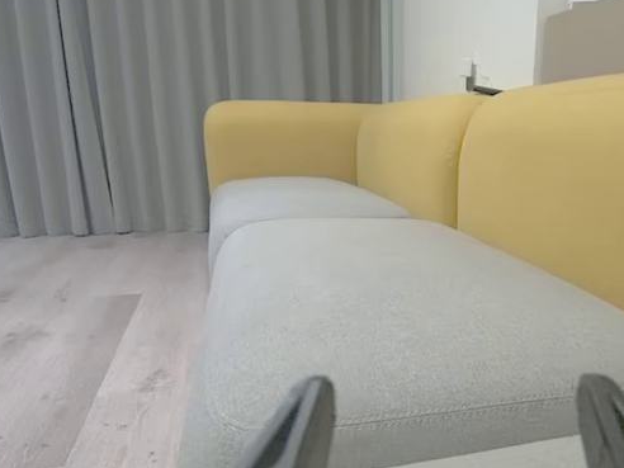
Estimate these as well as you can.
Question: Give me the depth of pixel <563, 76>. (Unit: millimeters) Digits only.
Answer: 1683

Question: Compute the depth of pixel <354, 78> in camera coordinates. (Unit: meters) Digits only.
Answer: 3.691

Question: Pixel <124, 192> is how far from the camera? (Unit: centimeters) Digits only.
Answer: 360.4

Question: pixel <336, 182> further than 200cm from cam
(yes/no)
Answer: Yes

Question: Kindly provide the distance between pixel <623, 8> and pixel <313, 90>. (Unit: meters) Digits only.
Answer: 2.380

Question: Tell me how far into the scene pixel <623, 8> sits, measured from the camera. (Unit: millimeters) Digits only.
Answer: 1405

